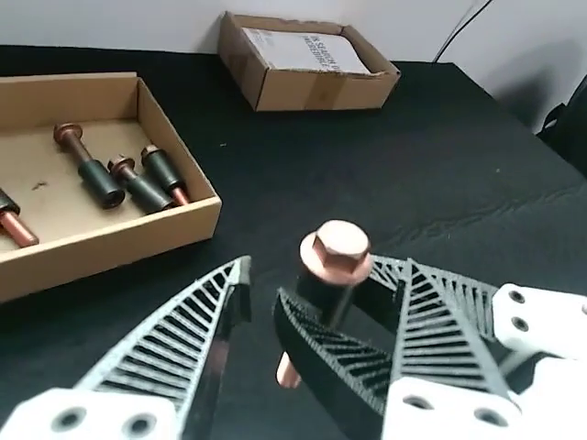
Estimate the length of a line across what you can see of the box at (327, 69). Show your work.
Physical size ≈ 24.3 cm
Endpoints: (222, 59), (399, 77)
Apparent size = sqrt((399 - 222)^2 + (77 - 59)^2) = 178 px
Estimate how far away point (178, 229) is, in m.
0.327
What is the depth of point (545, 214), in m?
0.568
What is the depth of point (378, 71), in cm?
61.7
